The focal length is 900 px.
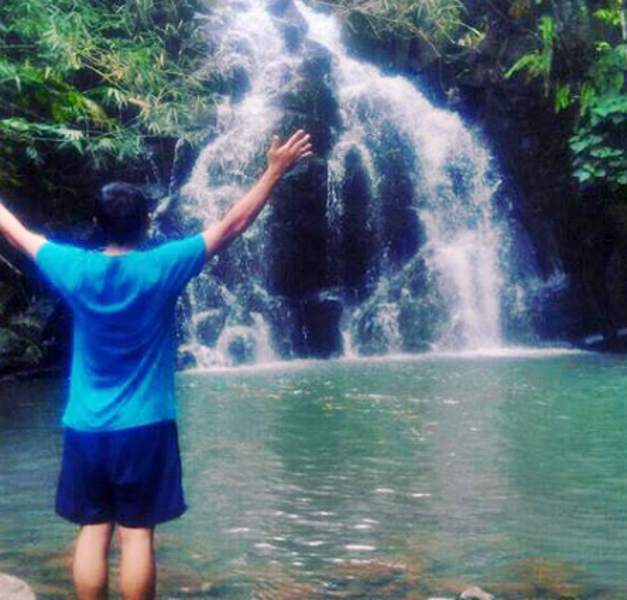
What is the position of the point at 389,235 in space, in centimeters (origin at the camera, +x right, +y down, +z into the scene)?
(152, -131, 1821)

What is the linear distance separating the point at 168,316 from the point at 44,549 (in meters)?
2.16

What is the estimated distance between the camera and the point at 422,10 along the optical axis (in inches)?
402

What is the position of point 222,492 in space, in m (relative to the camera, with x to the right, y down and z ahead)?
(-0.59, 1.23, 5.87)

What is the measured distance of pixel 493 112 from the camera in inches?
747

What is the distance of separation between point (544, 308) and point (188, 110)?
436 inches

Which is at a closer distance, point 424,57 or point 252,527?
point 252,527

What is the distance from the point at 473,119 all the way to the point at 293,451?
1332cm

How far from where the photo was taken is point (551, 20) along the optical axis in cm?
1587

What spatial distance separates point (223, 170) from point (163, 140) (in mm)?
1293

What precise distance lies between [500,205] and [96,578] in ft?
53.8

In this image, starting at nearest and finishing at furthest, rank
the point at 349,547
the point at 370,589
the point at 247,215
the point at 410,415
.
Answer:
the point at 247,215 → the point at 370,589 → the point at 349,547 → the point at 410,415

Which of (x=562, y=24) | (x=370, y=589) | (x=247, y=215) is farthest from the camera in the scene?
(x=562, y=24)

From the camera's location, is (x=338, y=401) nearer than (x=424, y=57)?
Yes

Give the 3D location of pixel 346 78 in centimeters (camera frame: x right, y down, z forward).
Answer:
(70, -470, 1900)

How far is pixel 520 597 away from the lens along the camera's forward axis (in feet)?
12.0

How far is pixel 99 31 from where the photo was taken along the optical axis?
347 inches

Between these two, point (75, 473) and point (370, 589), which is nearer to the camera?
point (75, 473)

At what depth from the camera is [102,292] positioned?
2887 mm

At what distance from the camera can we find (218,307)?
666 inches

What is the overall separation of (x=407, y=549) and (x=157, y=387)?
199 centimetres

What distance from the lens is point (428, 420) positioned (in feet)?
28.3

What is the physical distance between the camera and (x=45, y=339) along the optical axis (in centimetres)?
1476
